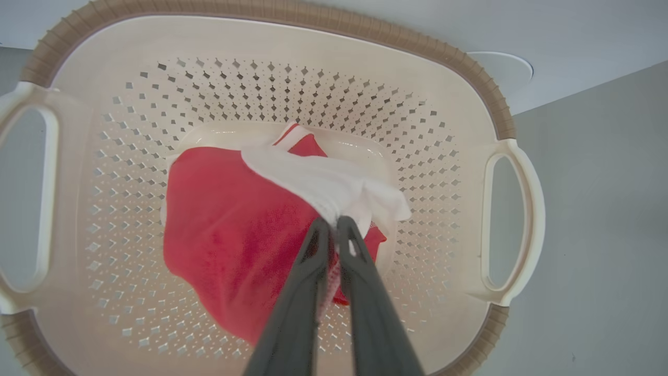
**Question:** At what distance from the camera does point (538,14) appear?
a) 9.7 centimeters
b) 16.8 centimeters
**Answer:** b

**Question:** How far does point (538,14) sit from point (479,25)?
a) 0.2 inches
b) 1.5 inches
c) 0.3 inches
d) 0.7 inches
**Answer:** b

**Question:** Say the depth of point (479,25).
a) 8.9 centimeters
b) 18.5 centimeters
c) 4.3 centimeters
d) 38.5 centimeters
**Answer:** b

